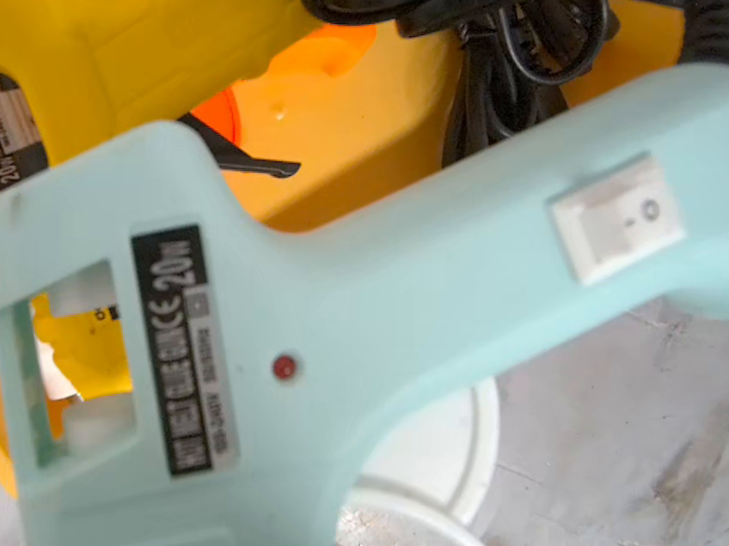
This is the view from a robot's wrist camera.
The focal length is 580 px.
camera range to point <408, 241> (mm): 77
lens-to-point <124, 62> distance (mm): 116
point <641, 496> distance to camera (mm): 288
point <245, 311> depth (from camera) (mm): 68
